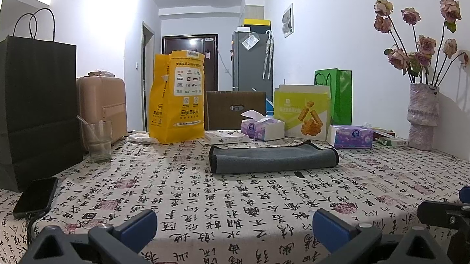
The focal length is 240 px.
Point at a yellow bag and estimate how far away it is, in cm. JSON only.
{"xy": [175, 113], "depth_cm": 75.6}
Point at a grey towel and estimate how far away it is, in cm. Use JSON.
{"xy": [304, 155], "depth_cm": 53.0}
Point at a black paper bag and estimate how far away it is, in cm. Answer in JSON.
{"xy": [30, 104], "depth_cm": 36.9}
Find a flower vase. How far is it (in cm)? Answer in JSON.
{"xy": [422, 111], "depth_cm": 64.9}
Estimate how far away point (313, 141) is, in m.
0.812
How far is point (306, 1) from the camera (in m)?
1.853
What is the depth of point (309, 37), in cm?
192.1
